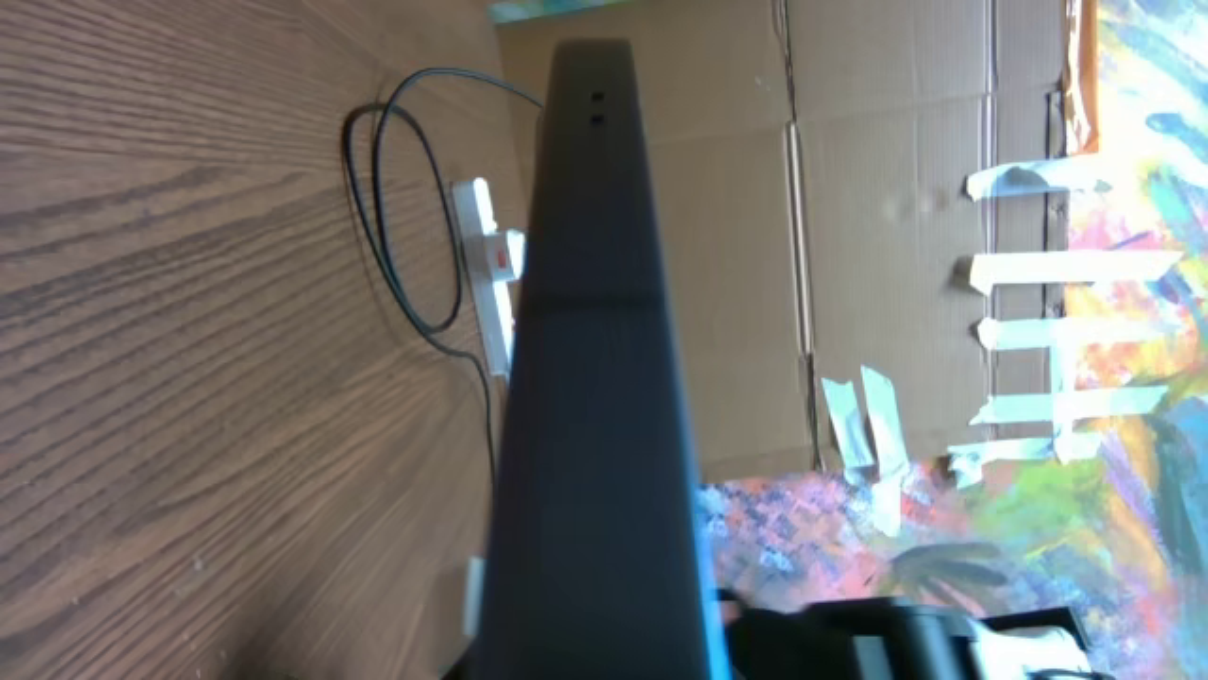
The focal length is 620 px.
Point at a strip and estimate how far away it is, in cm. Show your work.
Pixel: (1063, 407)
Opposite edges: (979, 411), (1158, 400)
Span in pixels = √((1158 - 979)² + (411 - 400)²) = 179 px
Physical span ≈ 31.2 cm
Distance from the camera = focal length × physical span / span in pixels = 620 × 31.2 / 179 = 108.1 cm
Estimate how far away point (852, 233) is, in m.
1.01
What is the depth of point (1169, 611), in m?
1.16
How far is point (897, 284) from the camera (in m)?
1.03
